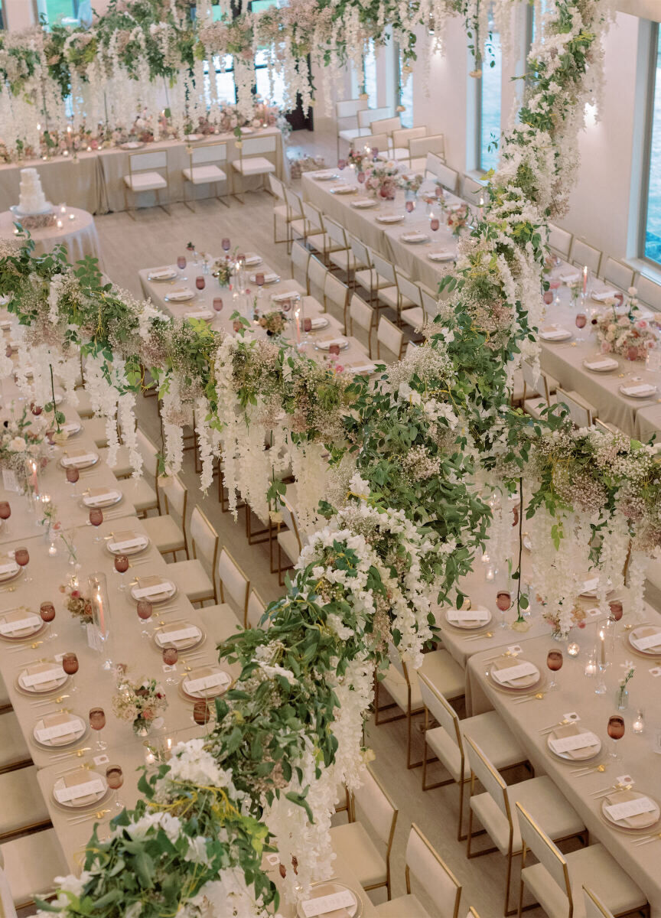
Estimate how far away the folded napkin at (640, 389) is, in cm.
878.1
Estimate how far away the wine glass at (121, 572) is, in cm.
682.4
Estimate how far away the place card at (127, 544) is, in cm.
731.6
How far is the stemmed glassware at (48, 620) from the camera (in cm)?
650.4
